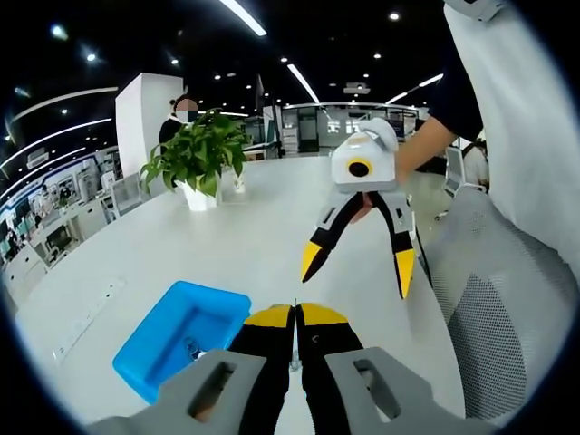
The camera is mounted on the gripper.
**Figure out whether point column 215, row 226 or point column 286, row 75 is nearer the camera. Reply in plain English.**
point column 215, row 226

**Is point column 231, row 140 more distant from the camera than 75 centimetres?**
no

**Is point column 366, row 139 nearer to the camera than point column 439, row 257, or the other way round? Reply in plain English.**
Closer: point column 366, row 139

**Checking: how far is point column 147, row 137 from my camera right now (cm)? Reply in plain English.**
Approximately 212.8 centimetres.

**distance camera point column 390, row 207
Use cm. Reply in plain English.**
It's about 20.0 centimetres away.

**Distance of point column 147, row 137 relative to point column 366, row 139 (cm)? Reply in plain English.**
327.1 centimetres

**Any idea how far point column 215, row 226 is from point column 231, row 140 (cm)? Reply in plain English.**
That's roughly 26.9 centimetres.

